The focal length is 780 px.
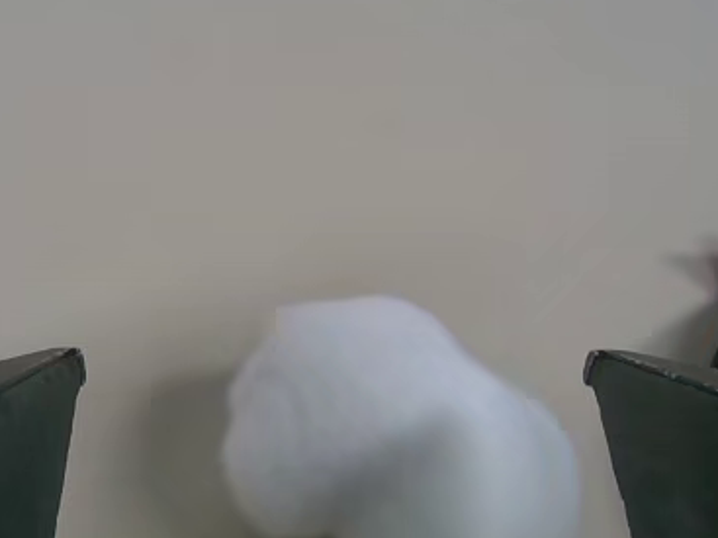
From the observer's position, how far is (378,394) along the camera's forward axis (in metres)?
0.133

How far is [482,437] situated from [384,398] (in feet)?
0.057

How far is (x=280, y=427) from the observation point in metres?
0.135

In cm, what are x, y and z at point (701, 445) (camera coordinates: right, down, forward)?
(3.5, 1.8, 8.1)

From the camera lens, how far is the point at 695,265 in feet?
0.785

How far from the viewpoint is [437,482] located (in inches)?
4.97

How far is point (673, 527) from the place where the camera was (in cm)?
8.5

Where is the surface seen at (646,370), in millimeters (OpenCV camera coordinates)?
(34, 12, 96)

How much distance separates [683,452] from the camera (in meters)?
0.084

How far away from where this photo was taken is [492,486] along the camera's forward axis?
12.5 centimetres

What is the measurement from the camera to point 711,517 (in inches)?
3.08

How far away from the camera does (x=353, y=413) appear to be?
13.2 centimetres

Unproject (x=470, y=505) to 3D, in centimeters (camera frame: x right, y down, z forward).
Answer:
(1.8, 3.8, 12.4)
